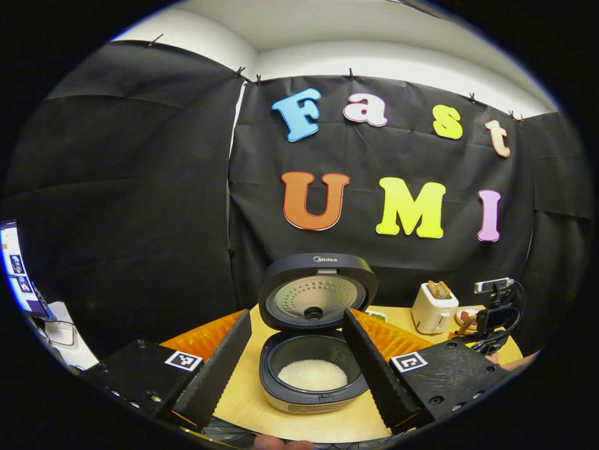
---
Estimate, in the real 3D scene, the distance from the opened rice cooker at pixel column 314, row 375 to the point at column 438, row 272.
29.9 inches
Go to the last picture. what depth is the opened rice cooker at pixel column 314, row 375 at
12.6 inches
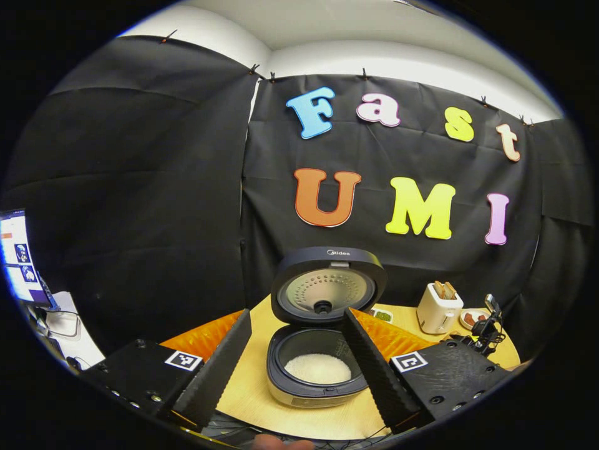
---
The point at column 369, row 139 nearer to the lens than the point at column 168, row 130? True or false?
false
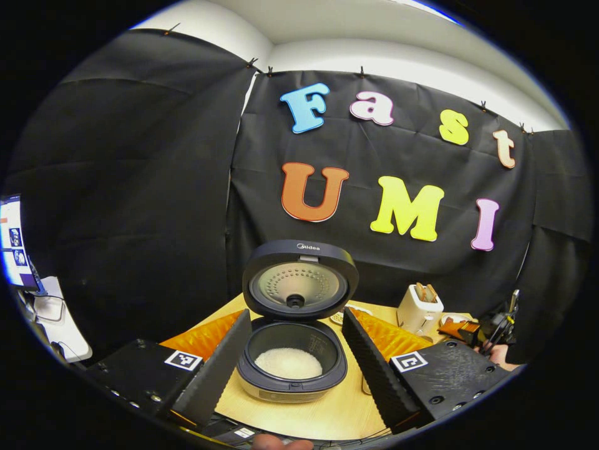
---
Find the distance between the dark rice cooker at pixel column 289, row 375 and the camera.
12.2 inches
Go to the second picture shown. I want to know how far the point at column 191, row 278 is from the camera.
30.2 inches
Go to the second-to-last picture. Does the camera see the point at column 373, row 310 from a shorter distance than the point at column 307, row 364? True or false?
false
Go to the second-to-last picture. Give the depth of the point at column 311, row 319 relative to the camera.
15.4 inches
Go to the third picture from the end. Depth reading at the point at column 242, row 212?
36.9 inches
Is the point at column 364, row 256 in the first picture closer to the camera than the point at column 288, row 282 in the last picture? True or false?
false
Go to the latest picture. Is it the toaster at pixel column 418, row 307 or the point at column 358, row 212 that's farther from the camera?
the point at column 358, row 212
